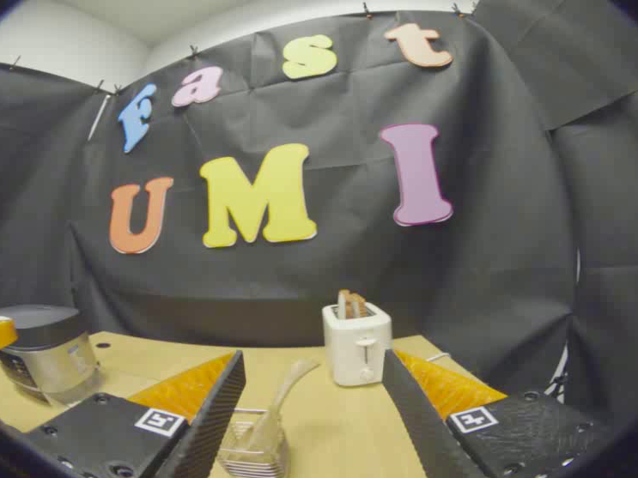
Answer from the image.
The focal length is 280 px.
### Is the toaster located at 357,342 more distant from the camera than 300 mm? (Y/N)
Y

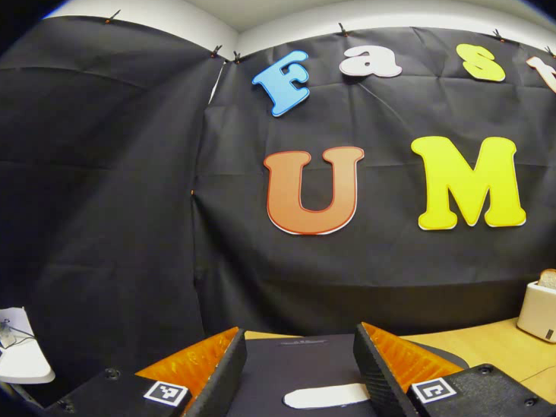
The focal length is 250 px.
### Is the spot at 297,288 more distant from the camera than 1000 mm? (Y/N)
N

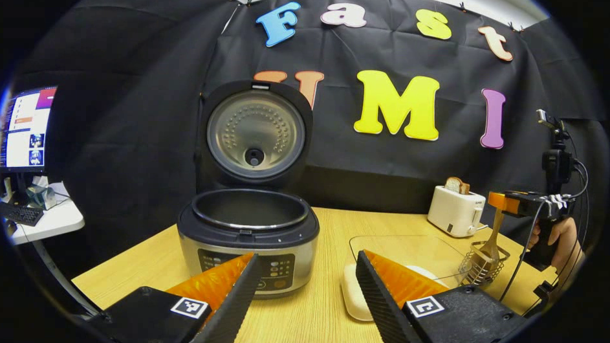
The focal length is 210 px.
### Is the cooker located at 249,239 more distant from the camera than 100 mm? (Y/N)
Y

